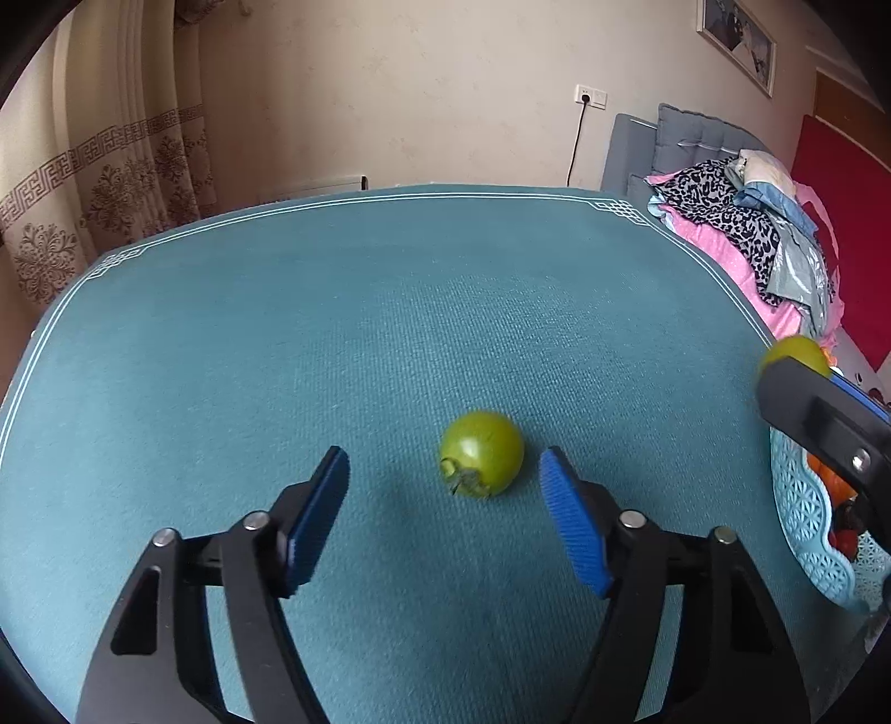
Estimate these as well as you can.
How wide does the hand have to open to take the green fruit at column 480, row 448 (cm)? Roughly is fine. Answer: 3cm
